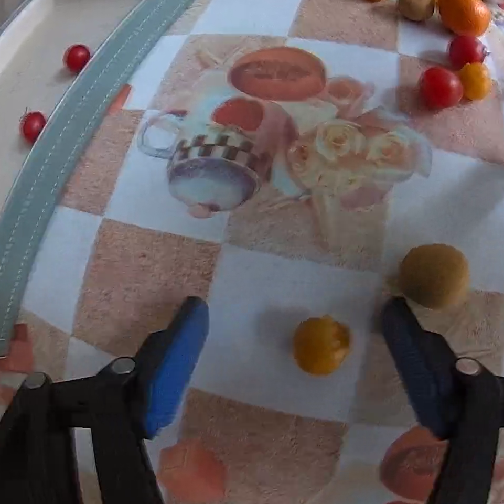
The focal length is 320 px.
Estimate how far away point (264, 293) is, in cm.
12.6
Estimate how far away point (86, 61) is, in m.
0.17
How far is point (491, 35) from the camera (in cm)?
17.0
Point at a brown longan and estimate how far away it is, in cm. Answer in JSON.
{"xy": [435, 277], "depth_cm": 10.6}
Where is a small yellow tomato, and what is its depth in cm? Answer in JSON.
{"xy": [322, 345], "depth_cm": 10.1}
